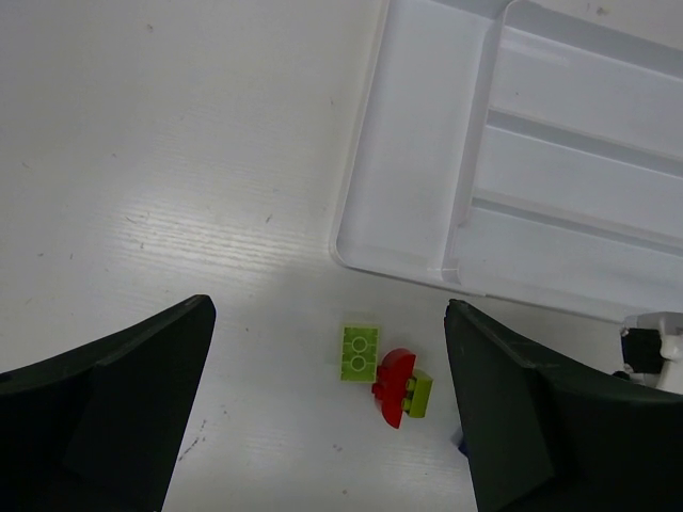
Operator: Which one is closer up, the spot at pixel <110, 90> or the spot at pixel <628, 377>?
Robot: The spot at pixel <628, 377>
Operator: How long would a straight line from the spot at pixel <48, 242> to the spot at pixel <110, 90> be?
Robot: 139 mm
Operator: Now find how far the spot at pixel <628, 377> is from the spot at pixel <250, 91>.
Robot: 349 mm
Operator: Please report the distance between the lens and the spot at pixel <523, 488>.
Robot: 83 mm
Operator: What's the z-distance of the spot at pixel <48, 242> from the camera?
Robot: 344 mm
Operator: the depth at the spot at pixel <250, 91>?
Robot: 370 mm
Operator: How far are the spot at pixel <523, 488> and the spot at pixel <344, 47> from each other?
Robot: 386 mm
